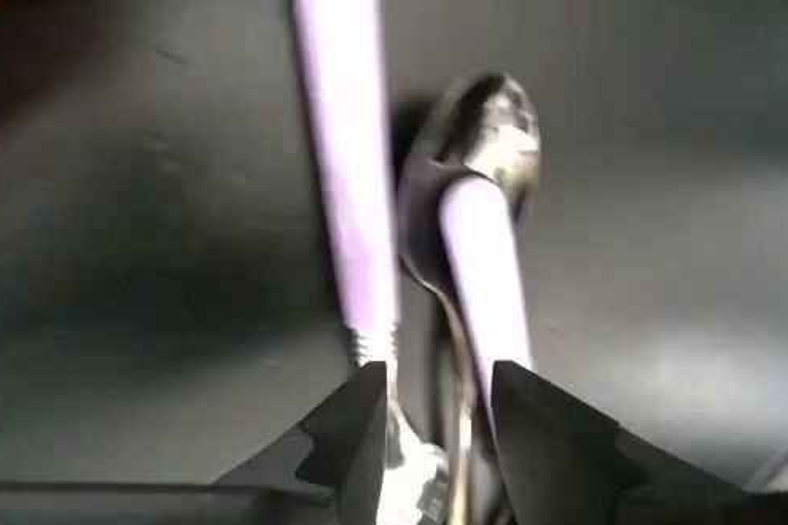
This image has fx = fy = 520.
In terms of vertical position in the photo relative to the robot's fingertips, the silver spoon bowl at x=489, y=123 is further up.
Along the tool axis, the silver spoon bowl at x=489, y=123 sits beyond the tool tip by 0.9 inches.
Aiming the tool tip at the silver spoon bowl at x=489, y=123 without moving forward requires 0.5 inches right and 2.0 inches up.
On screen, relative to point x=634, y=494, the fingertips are higher.
